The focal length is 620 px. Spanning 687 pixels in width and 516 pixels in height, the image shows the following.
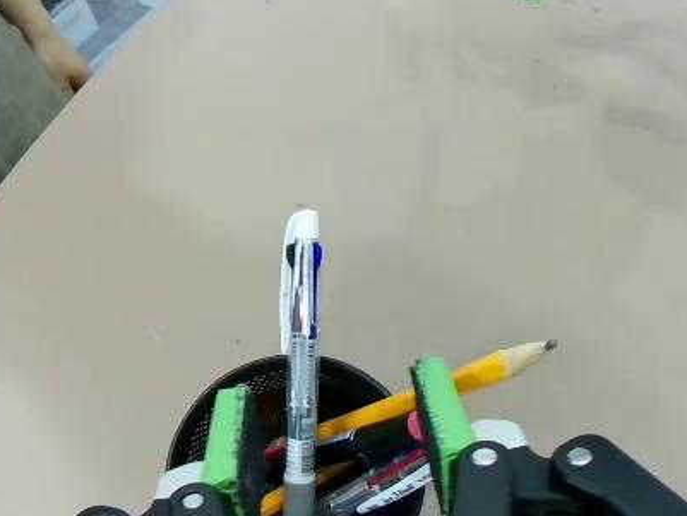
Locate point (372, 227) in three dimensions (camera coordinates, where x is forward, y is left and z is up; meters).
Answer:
(0.331, -0.016, 0.016)

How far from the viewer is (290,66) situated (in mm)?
382

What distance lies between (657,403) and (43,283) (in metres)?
0.332

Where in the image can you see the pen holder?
[201, 431]

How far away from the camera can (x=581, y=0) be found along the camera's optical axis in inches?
16.36

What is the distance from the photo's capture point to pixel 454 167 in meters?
0.348

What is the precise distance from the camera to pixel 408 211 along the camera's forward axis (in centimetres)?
33.5

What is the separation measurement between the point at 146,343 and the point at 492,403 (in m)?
0.173

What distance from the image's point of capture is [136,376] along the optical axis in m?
0.294

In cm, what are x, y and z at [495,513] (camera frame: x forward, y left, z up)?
(9.0, -2.4, -4.0)

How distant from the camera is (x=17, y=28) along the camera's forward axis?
0.525m

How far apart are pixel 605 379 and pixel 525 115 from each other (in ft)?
0.547

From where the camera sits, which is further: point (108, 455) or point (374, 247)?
point (374, 247)

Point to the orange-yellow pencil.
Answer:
[478,376]

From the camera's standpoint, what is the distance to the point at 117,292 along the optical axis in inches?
12.33

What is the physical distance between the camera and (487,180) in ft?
1.128

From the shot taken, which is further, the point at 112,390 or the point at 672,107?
the point at 672,107

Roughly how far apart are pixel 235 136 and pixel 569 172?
19.9 cm

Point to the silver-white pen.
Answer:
[302, 359]

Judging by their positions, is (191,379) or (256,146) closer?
(191,379)
